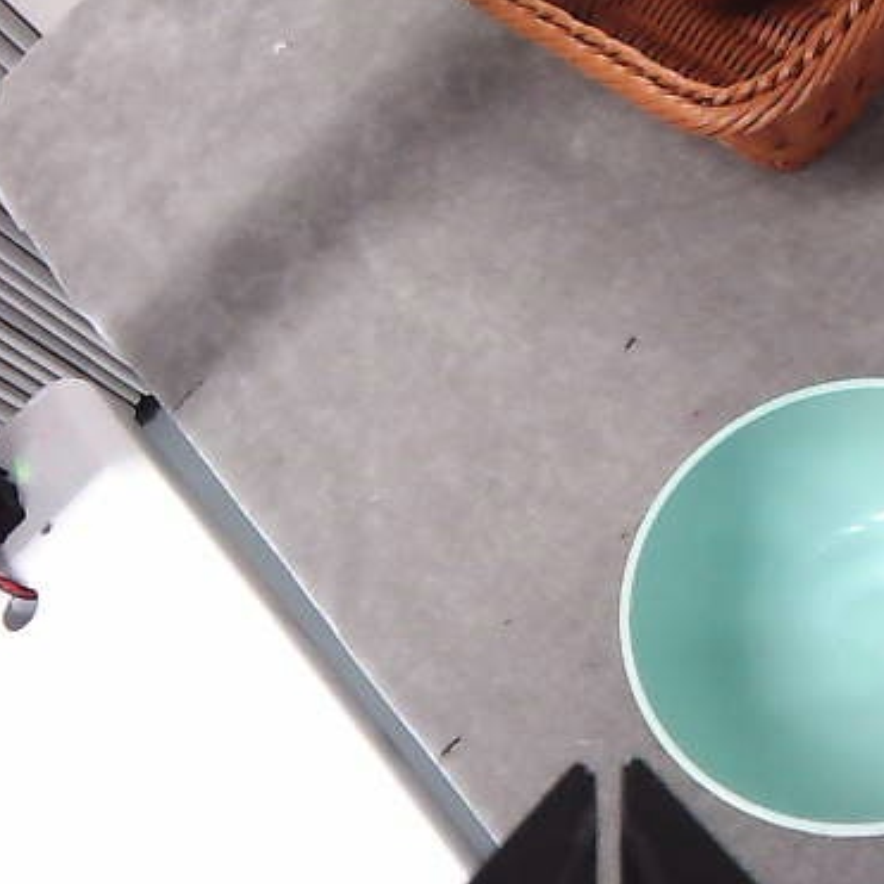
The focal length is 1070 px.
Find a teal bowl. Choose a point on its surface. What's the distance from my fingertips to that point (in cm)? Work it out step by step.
Where the fingertips would meet: at (611, 797), depth: about 12.3 cm
Teal bowl: at (863, 604), depth: about 32.4 cm
Forward = object depth - fingertip depth = 32.4 - 12.3 = 20.1 cm
Right of the fingertips: about 7.8 cm
Down from the fingertips: about -1.0 cm
Total distance = sqrt(forward^2 + right^2 + down^2) = sqrt(20.1^2 + 7.8^2 + (-1.0)^2) = 21.6 cm
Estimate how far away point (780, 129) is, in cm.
36.3
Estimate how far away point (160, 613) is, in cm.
43.1
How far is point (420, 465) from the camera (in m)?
0.411
